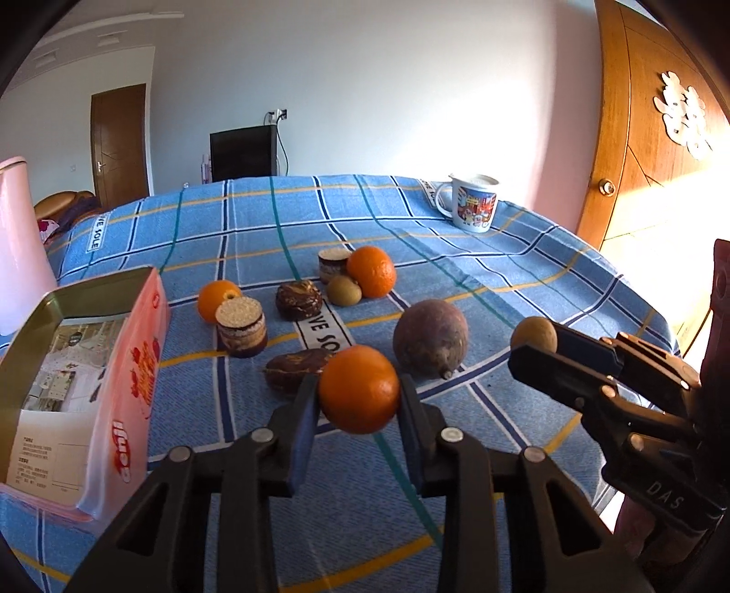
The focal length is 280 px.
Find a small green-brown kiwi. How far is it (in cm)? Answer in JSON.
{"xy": [343, 291], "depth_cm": 22.7}
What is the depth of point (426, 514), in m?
0.103
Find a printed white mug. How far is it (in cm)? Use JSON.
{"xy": [472, 192], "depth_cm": 41.1}
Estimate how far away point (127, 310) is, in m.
0.196
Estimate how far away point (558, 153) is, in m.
0.744
